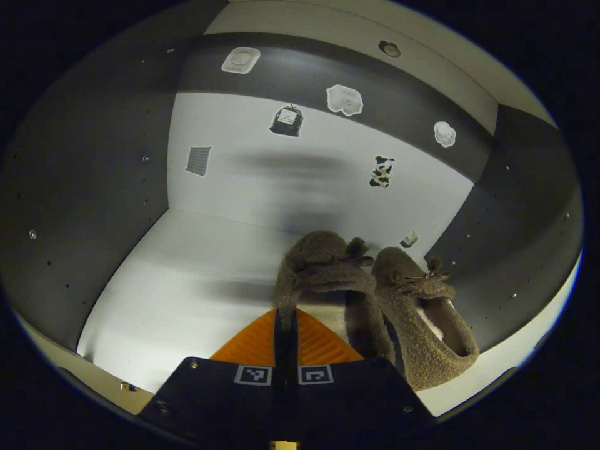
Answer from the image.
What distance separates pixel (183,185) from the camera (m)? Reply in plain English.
About 0.243 metres.
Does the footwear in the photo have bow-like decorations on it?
Yes, there are small bows on the footwear.
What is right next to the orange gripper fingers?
A pair of fuzzy brown slippers
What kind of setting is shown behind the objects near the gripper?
It is a box-like space with white and dark grey panels and small pictures stuck on them.
